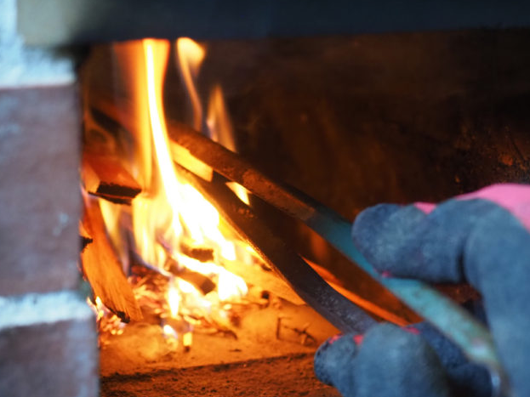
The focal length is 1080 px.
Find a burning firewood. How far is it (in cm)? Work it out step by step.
Location: (106, 267)
Opposite edges: (83, 198), (126, 321)
Size in pixels = sqrt((126 - 83)**2 + (321 - 198)**2) = 130 px
Real size ~ 10.5 cm
Depth = focal length * real size / size in pixels = 1080 * 10.5 / 130 = 87.2 cm
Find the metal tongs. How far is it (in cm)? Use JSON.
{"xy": [411, 292], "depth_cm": 63.4}
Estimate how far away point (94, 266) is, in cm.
86.1
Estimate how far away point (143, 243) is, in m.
0.92
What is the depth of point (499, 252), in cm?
58.3
